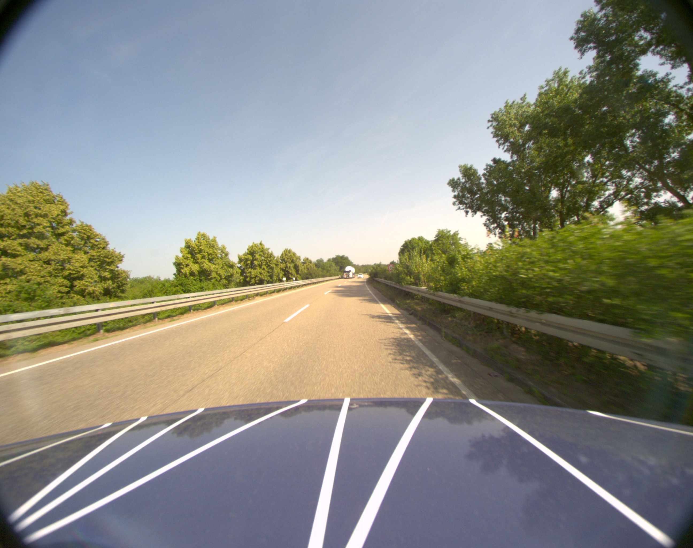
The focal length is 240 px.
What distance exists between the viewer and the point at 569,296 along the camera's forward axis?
288cm

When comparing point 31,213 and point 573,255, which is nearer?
point 573,255

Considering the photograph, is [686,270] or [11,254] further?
[11,254]

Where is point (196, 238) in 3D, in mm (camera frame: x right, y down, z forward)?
(-18562, -4697, 29748)

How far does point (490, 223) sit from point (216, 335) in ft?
124

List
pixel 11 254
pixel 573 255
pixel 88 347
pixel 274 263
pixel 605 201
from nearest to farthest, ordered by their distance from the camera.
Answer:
pixel 573 255, pixel 88 347, pixel 11 254, pixel 605 201, pixel 274 263

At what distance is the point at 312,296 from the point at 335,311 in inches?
314

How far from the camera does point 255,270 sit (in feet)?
139

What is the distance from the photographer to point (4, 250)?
1339cm

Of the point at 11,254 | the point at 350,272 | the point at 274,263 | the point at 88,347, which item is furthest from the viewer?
the point at 350,272

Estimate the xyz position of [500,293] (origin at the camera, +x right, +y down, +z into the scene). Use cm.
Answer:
(259, 28, 412)

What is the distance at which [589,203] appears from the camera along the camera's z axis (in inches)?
935

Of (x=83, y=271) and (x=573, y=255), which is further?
(x=83, y=271)

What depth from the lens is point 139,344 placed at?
21.0ft

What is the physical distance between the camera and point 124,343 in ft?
21.5

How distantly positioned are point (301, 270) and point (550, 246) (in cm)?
5741

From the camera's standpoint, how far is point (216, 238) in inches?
1227

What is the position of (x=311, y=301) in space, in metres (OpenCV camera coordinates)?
(-2.28, 1.52, 15.12)

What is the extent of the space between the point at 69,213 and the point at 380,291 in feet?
73.7

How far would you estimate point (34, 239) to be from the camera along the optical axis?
15954 mm

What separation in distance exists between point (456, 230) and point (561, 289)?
58373 mm

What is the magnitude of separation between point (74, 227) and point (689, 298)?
92.1 ft

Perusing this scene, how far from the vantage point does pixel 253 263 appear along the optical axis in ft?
146
